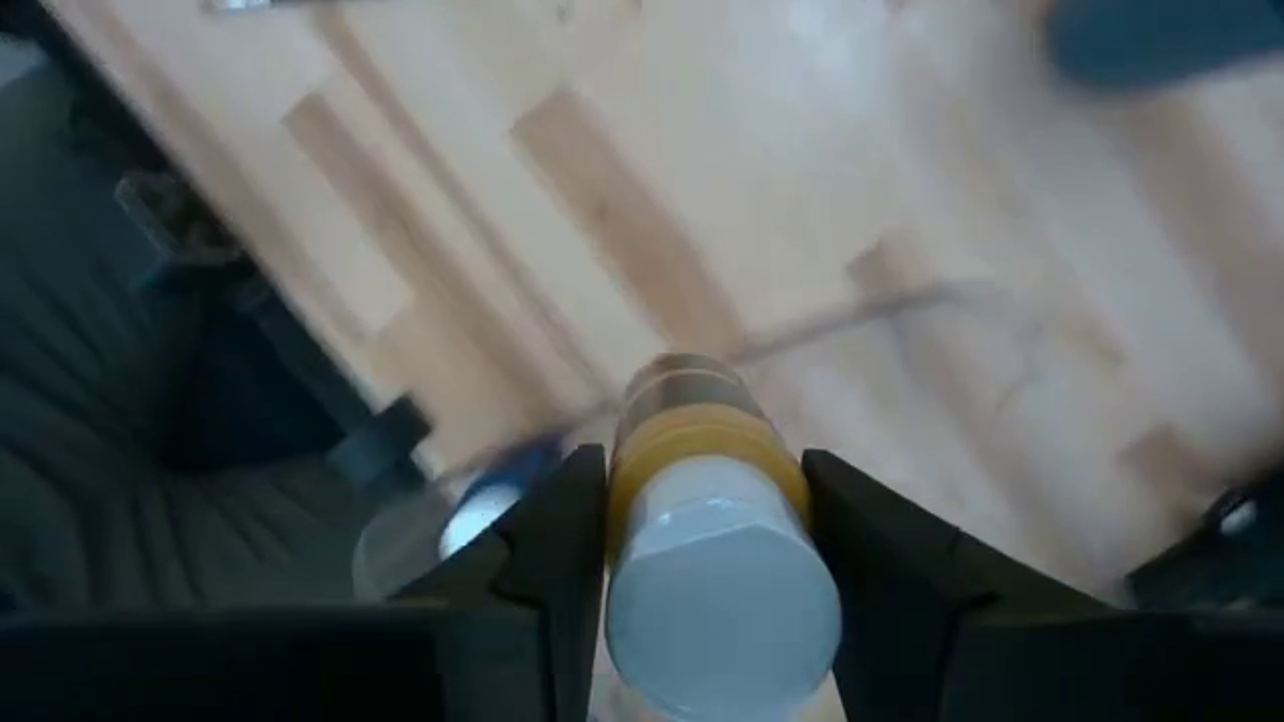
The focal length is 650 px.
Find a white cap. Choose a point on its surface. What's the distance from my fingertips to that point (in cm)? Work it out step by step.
Where the fingertips would meet: at (704, 474), depth: about 10.9 cm
White cap: at (725, 614), depth: about 7.2 cm
Forward = object depth - fingertip depth = 7.2 - 10.9 = -3.7 cm
Right of the fingertips: about -0.1 cm
Down from the fingertips: about 0.9 cm
Straight-line distance = sqrt(forward^2 + right^2 + down^2) = sqrt((-3.7)^2 + (-0.1)^2 + 0.9^2) = 3.8 cm
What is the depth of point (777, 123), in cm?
30.8
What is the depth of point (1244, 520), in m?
0.30
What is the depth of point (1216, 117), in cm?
29.6
